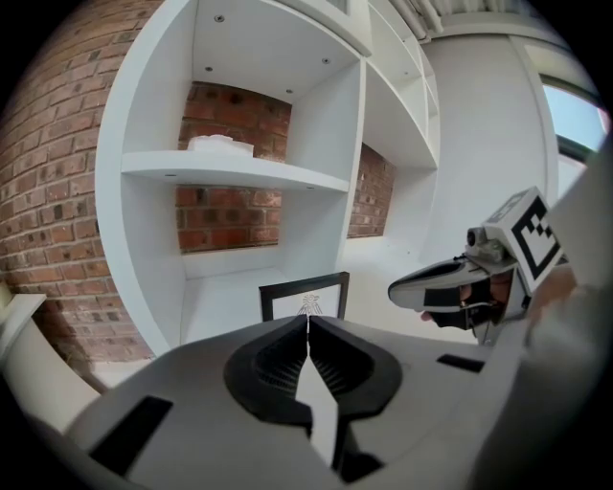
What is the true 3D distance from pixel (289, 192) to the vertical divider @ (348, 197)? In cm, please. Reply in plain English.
Approximately 17.8 centimetres.
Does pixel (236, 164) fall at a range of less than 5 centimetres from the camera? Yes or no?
no
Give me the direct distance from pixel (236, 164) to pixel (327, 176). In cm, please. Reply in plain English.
Around 10.9 centimetres.
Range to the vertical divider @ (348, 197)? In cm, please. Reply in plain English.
20.4 centimetres or so.
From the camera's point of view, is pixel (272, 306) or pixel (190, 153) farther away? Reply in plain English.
Pixel (272, 306), it's more distant.
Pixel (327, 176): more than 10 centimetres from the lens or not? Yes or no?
yes
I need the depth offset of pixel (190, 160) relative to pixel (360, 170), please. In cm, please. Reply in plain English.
Something like -58.1 centimetres.
